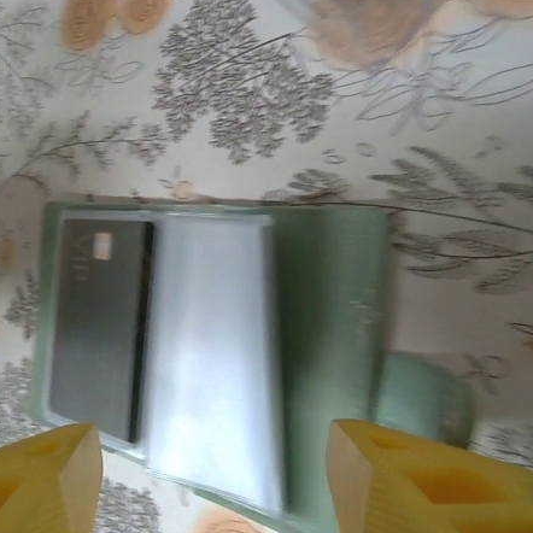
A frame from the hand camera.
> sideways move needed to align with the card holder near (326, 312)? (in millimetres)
36 right
